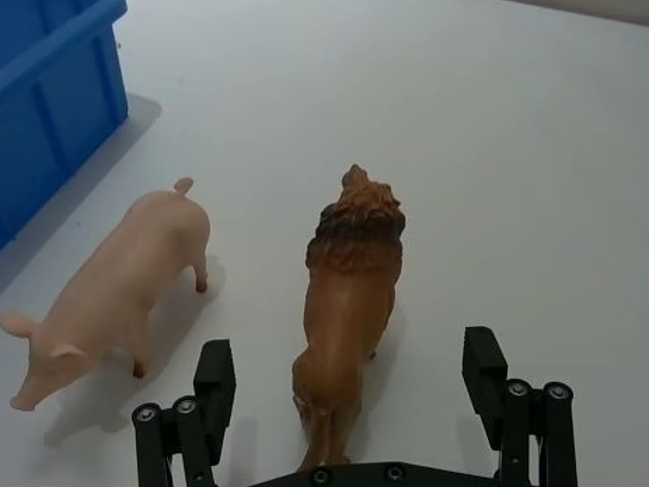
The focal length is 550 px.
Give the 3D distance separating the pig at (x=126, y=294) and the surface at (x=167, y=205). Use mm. Around 38 millimeters.
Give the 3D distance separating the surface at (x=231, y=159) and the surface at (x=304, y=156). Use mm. Around 40 millimeters.
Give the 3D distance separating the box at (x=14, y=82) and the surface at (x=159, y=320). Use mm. Around 112 millimeters.
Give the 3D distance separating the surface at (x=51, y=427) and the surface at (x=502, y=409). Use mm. Around 152 millimeters.
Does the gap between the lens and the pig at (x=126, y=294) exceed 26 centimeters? No.
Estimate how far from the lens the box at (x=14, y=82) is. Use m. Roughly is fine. Around 0.22 meters.
